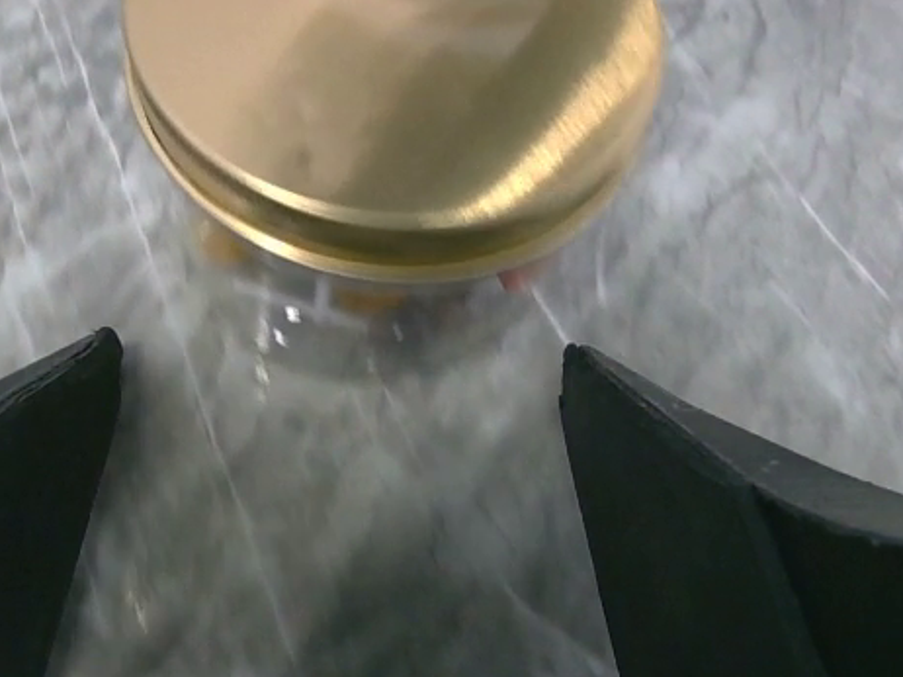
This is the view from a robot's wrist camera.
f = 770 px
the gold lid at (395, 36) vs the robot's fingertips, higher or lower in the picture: higher
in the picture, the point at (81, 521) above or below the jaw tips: below
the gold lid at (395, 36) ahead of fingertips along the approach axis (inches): 0.6
